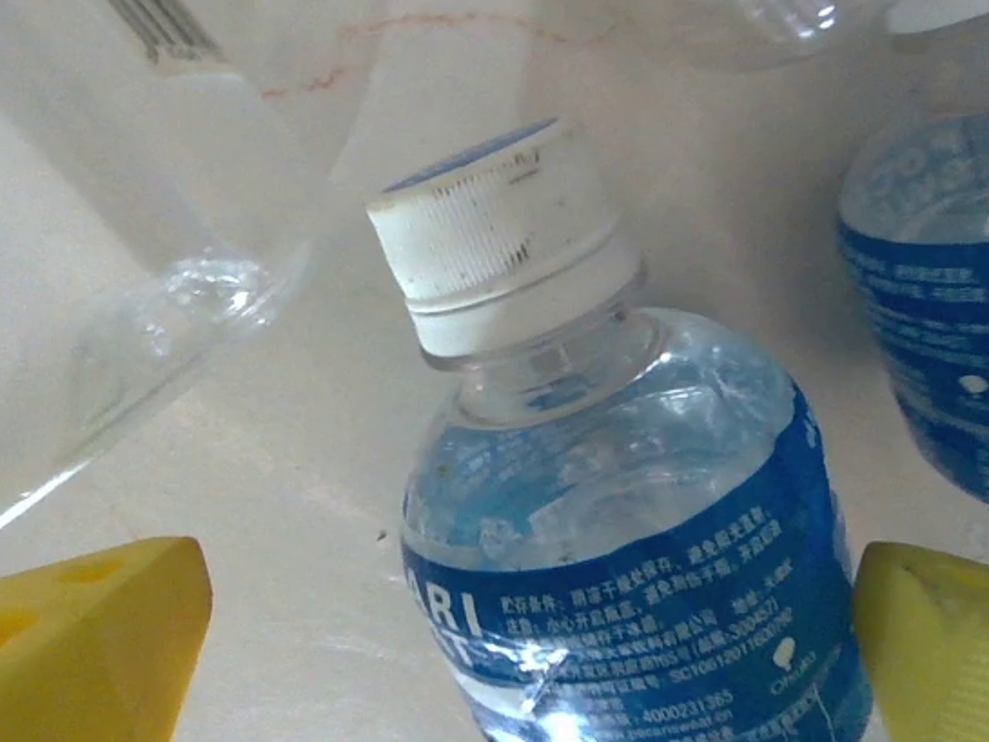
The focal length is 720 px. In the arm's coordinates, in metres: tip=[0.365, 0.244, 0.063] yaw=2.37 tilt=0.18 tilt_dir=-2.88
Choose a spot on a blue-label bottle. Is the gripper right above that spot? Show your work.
Blue-label bottle: at (619, 503)
Where the gripper would land: (531, 574)
Error right in the image ≈ 0.009 m
Error up in the image ≈ 0.017 m
Image right, in the arm's axes = (cos(yaw), sin(yaw)) = (cos(2.37), sin(2.37)) = (-0.717, 0.697)
Image up, in the arm's axes = (-sin(yaw), cos(yaw)) = (-0.697, -0.717)
Move = error right × image right + error up × image up = 0.009 × (-0.717, 0.697) + 0.017 × (-0.697, -0.717) = (-0.018, -0.006) m
Goal = tip + move = (0.365, 0.244) + (-0.018, -0.006) = (0.347, 0.238) m
Length of the move = √((-0.018)² + (-0.006)²) = 0.019 m
Lined up (within 0.02 m)? 0.019 < 0.02, so yes
